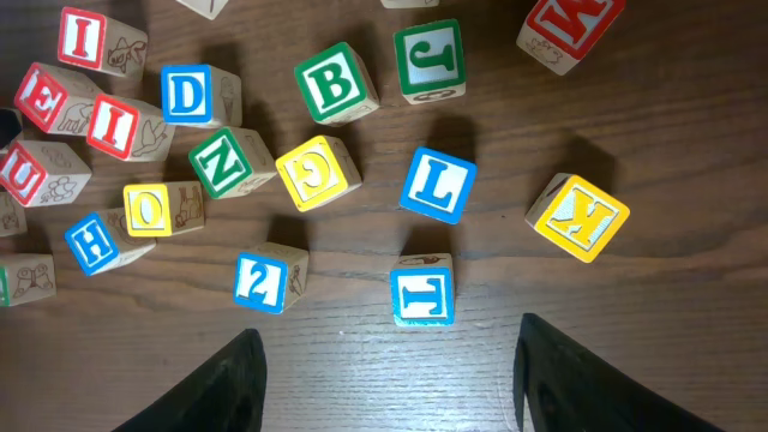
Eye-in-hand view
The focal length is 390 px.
[request] Supposing the image were spun a quarter turn twice, would the yellow cube located at column 316, row 167 lie to the left or right of the blue-lettered cube located at column 441, row 174?
[reply] right
[request] To find the blue-lettered cube located at column 441, row 174 in the image after spotting the yellow cube located at column 316, row 167, should I look left or right?
[reply] right
